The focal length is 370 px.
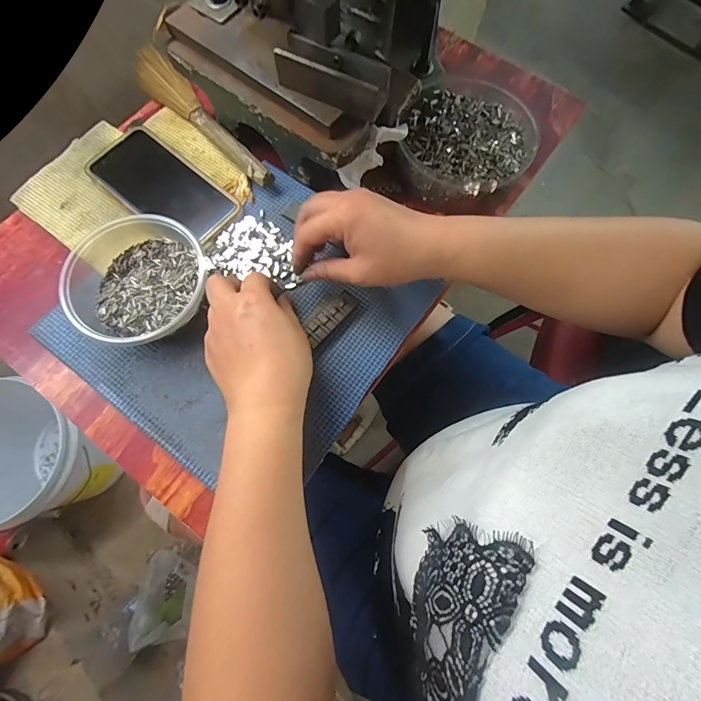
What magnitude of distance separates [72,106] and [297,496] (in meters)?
0.607

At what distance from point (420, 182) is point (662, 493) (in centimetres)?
31.9

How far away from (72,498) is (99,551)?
188 mm

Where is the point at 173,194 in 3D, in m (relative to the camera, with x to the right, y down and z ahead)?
(-0.174, -0.153, 0.367)

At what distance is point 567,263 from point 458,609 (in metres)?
0.249

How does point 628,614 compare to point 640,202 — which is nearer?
point 628,614

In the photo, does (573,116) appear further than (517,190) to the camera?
Yes

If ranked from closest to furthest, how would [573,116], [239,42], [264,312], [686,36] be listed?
1. [264,312]
2. [239,42]
3. [573,116]
4. [686,36]

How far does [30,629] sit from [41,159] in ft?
2.666

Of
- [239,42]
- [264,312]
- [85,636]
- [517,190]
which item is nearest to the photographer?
[264,312]

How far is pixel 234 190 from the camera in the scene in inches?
15.05

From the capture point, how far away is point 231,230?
0.366 m

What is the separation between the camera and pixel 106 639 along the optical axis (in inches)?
30.16

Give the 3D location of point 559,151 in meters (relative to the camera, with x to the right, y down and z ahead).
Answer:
(0.773, -0.733, 1.377)

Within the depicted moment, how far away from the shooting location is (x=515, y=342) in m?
0.649

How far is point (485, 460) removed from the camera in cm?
25.9

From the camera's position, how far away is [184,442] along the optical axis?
0.312m

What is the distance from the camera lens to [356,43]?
0.304 meters

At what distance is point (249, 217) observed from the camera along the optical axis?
37.1 centimetres

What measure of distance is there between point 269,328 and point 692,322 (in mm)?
293

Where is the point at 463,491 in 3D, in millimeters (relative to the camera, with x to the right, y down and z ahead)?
(74, 93, 247)

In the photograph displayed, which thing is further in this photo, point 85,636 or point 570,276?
point 85,636

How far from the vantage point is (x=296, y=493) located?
0.817 feet
